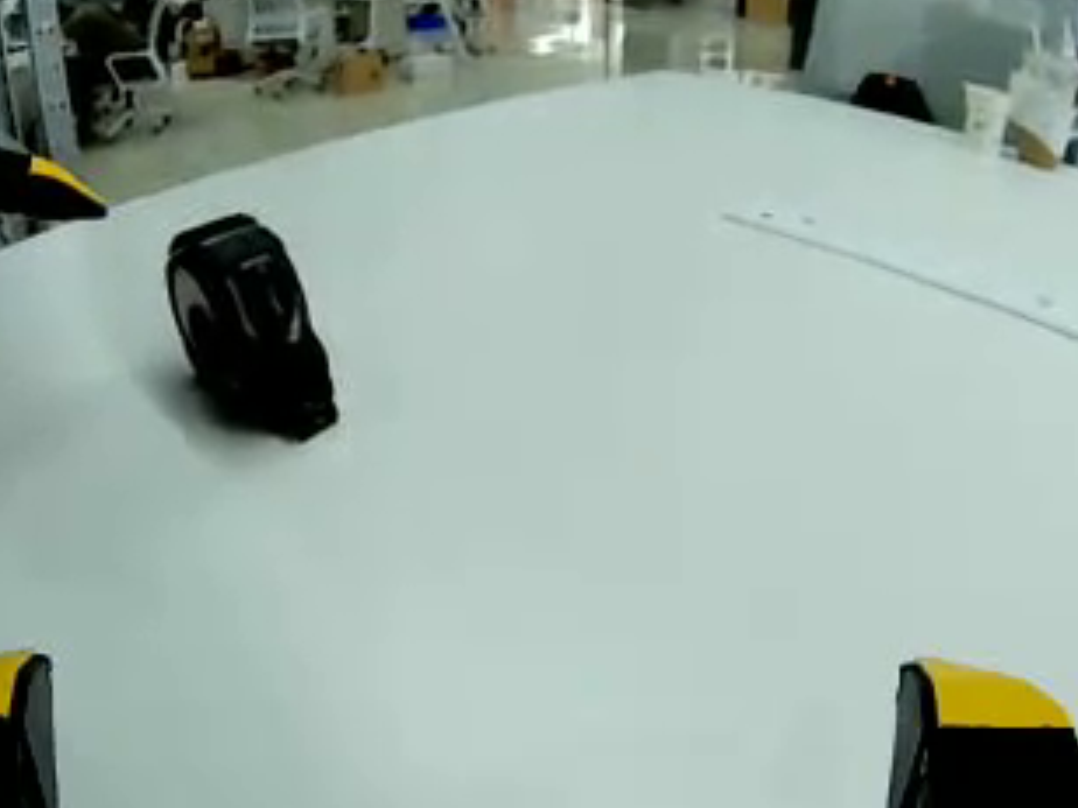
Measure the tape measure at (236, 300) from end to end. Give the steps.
Physical span ~ 10.4 cm
Opposite edges: (209, 221), (284, 436)
Span in the image = sqrt((284 - 209)**2 + (436 - 221)**2) = 228 px
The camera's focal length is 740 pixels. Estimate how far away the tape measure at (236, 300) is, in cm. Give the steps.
Distance = focal length * physical span / span in the image = 740 * 10.4 / 228 = 33.8 cm
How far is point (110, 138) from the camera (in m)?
3.814
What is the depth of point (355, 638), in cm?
22.3
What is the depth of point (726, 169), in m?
0.660
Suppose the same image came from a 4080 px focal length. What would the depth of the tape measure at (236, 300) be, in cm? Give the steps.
Distance = focal length * physical span / span in the image = 4080 * 10.4 / 228 = 186.1 cm
